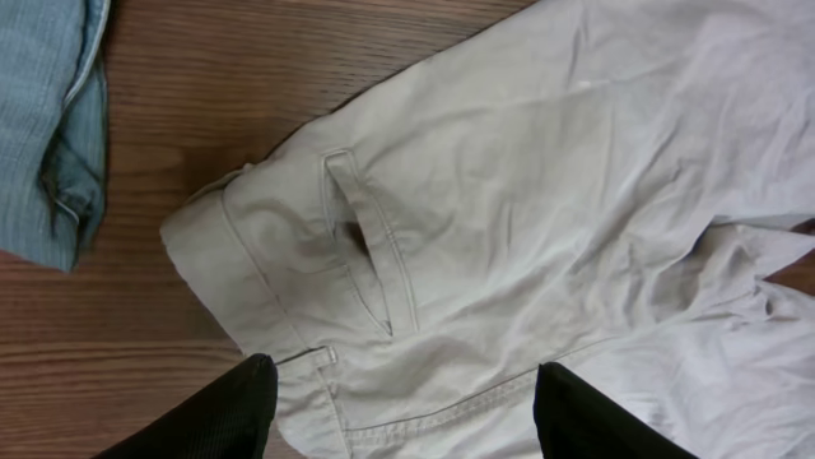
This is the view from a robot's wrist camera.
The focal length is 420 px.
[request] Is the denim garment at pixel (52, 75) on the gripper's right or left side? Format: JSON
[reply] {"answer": "left"}
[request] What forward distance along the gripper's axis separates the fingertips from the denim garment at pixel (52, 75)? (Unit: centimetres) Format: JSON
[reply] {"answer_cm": 13}
